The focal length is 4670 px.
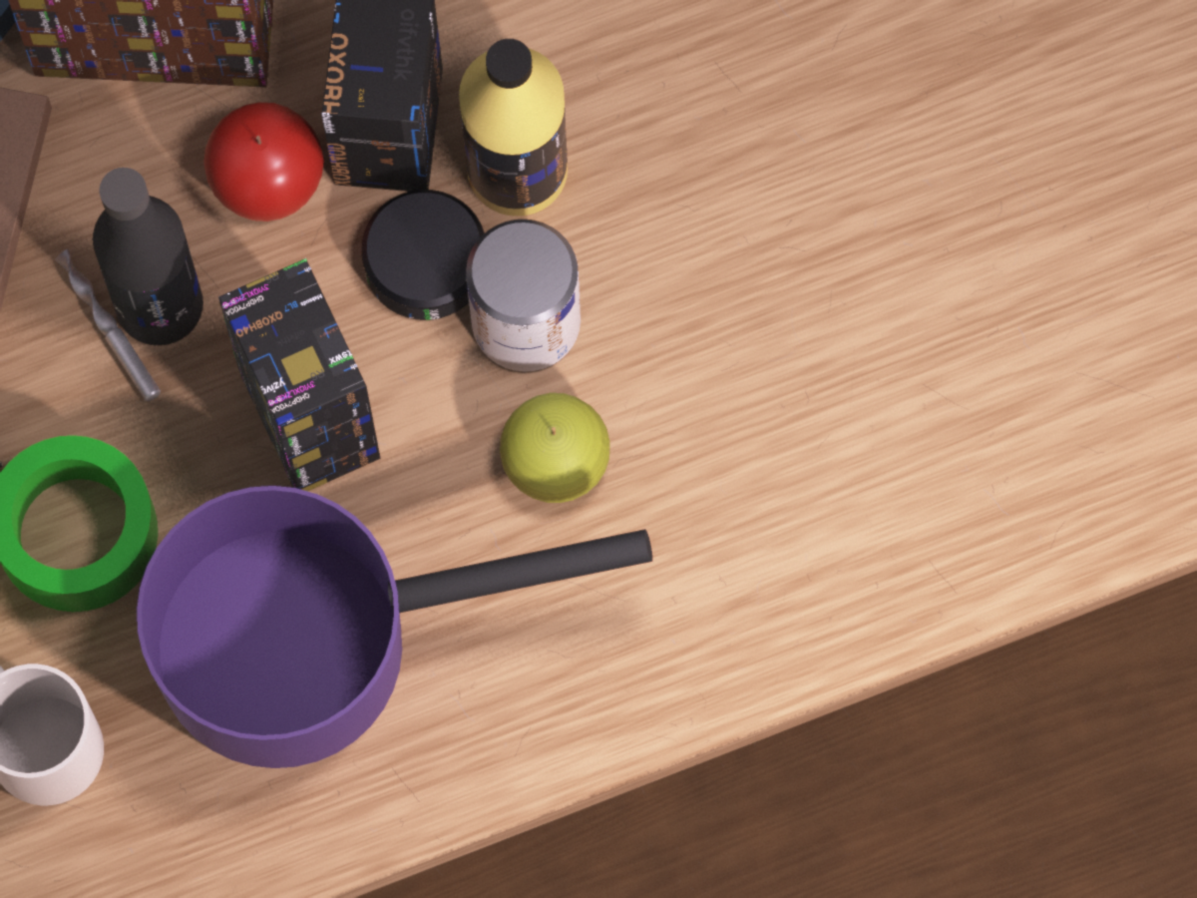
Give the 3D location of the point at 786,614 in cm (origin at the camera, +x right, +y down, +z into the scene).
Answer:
(12.6, 11.0, 311.8)

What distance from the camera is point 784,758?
4.04 m

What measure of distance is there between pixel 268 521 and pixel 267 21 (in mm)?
358

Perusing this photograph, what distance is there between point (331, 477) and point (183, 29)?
31.7cm

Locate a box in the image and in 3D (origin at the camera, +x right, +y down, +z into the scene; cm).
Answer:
[382, 93], at (-14.2, -23.5, 307.7)

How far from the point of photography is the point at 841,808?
4027 mm

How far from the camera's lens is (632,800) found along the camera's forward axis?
403.1 centimetres

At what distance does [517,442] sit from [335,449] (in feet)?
0.39

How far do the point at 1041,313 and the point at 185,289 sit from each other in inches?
22.89

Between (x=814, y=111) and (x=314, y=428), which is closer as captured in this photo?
(x=314, y=428)

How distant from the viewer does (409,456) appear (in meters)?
3.15

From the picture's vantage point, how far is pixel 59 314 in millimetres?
3183

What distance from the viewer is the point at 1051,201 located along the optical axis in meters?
3.20

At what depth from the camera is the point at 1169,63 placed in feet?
10.59

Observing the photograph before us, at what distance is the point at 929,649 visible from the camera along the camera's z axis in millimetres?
3110

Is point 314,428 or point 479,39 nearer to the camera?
point 314,428

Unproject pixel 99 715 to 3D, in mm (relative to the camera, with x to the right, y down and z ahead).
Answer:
(-332, 177, 3103)
